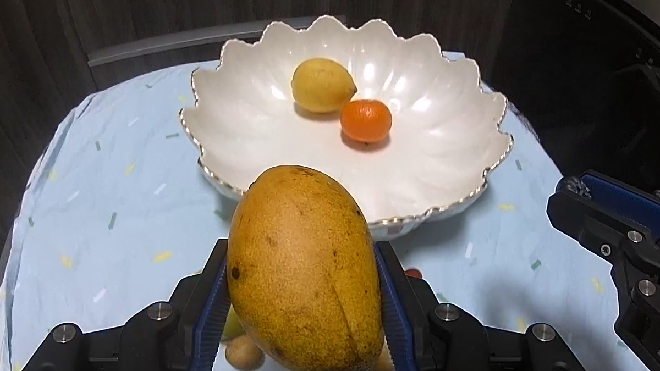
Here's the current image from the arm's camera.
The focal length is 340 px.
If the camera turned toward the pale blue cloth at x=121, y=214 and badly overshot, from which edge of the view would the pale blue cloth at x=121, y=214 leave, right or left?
right
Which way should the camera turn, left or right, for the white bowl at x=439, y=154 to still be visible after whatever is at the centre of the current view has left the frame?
right
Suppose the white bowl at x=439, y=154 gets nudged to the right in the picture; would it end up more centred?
no
